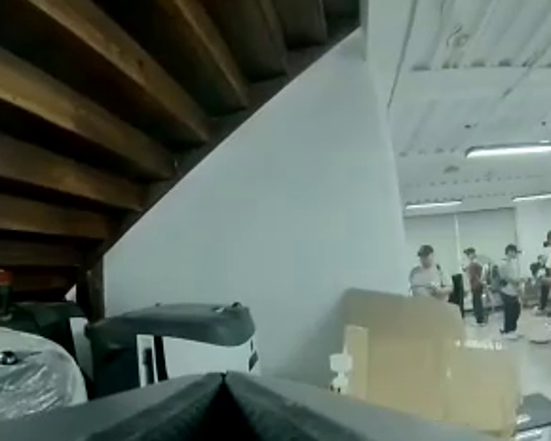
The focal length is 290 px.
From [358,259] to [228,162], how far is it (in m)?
0.823

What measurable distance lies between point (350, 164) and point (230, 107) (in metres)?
0.668

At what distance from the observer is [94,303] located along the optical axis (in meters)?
1.597

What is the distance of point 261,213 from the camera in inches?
57.34

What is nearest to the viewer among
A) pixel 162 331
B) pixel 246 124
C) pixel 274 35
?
pixel 162 331

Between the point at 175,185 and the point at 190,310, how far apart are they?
2.366 ft

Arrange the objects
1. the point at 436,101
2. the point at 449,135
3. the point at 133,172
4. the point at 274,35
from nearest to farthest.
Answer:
the point at 274,35 < the point at 133,172 < the point at 436,101 < the point at 449,135

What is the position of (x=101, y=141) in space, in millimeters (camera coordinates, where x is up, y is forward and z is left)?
(315, 957, 657)

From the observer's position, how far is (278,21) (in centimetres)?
118.1

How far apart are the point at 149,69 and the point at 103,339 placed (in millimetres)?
1058

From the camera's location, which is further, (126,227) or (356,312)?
(126,227)

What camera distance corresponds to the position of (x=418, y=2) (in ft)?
3.582

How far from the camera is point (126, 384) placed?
0.898 m

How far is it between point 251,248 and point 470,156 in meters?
2.766

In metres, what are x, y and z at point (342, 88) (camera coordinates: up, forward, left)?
(0.697, 1.468, -0.369)

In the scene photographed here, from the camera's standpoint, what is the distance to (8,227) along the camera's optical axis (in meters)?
0.886

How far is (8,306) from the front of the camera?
943mm

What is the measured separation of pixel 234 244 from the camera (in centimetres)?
146.3

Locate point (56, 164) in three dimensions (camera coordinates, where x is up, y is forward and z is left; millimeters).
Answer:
(244, 949, 882)

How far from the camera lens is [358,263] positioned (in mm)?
1400

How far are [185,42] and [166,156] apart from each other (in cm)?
65.0

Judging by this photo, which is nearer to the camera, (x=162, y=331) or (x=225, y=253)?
(x=162, y=331)

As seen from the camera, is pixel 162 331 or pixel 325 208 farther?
pixel 325 208
